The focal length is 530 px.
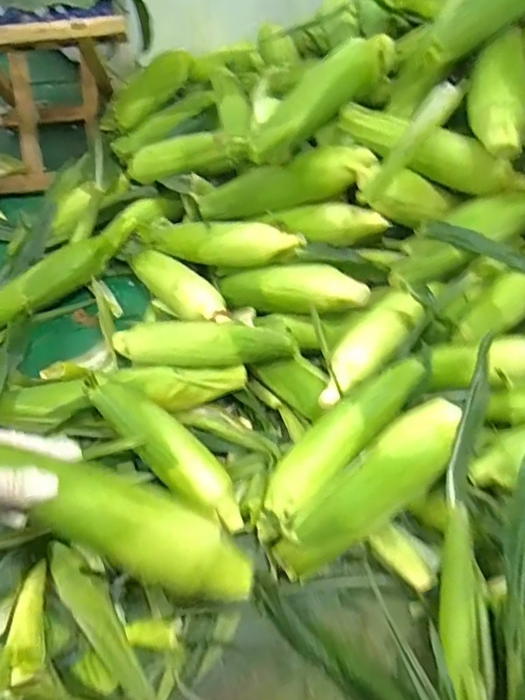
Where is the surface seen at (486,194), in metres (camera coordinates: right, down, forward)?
(0.257, -0.178, 0.606)

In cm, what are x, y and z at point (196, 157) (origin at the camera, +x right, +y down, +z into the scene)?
(-9.3, -27.0, 74.3)

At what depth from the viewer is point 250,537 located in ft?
1.731

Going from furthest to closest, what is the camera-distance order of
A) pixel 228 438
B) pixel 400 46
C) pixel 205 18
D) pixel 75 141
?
pixel 205 18 > pixel 75 141 > pixel 400 46 > pixel 228 438

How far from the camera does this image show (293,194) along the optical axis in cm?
66.5

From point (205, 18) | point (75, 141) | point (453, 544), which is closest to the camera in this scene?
point (453, 544)

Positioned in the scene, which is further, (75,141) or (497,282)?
(75,141)

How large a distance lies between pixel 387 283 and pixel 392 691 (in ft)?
1.368

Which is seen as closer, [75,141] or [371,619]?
[371,619]

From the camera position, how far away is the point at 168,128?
0.827 m

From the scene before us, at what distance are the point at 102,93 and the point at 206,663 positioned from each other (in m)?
0.868

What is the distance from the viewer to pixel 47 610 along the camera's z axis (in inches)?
19.38

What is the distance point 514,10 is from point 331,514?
0.584 meters

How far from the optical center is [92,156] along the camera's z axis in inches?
32.37

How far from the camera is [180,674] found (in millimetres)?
466

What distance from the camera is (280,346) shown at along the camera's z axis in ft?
1.920

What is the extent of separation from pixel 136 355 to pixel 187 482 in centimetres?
18.9

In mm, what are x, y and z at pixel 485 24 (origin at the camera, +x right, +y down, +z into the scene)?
(253, -369, 599)

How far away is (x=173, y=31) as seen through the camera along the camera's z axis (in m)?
1.155

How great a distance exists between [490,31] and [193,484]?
0.600m

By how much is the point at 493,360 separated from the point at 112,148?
2.041 ft

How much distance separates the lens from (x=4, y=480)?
1.162 ft

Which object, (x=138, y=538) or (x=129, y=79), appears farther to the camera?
(x=129, y=79)
